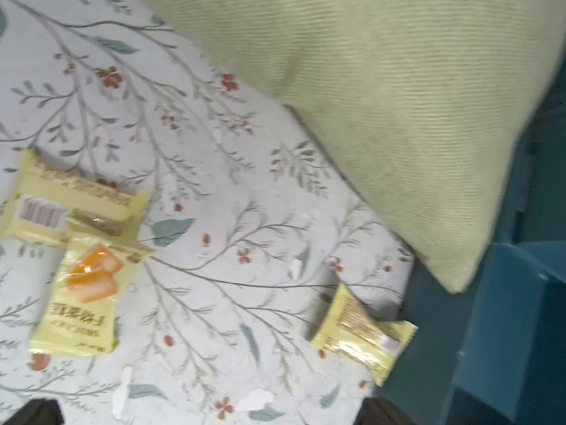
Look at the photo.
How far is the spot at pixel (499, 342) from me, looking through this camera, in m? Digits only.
0.377

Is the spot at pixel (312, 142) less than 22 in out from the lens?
Yes

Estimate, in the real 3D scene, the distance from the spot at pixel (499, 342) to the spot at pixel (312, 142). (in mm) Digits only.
270

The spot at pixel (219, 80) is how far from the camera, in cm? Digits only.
25.3

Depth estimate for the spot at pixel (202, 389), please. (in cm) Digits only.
22.0

